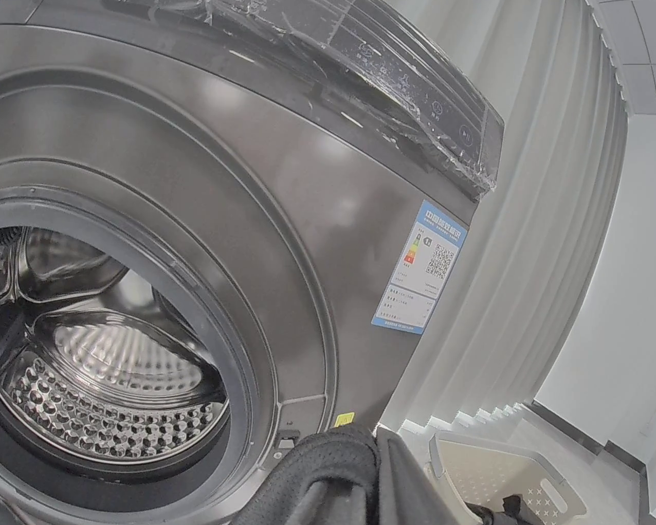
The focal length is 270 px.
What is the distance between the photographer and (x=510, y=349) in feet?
3.810

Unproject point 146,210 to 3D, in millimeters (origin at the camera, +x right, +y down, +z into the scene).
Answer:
(-108, -33, 145)

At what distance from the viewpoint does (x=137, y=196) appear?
141 millimetres

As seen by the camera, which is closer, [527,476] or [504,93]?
[527,476]

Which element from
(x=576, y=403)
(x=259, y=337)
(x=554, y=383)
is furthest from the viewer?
(x=554, y=383)

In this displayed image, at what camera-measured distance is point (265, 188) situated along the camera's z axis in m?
0.160

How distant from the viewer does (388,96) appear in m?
0.159

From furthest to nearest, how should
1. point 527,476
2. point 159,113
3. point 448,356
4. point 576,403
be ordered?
point 576,403 → point 448,356 → point 527,476 → point 159,113

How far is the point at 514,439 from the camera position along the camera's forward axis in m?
1.113

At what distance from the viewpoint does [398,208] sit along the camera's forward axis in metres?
0.193

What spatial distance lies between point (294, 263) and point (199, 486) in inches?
9.63

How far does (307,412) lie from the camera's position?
0.711 ft

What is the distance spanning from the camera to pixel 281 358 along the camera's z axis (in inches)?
7.79

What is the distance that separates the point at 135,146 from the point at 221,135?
0.164ft

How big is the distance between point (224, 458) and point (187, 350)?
12.21 inches

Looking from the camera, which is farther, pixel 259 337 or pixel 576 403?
pixel 576 403

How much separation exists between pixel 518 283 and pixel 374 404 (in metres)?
1.137

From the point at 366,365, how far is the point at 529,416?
7.374 feet

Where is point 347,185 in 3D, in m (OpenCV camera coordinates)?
(0.012, -0.051, 0.175)

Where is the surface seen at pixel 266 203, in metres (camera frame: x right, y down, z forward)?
(-0.038, -0.036, 0.163)

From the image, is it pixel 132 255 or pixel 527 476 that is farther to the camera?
pixel 527 476

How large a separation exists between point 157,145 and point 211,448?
0.287 m

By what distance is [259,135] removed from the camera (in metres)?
0.149
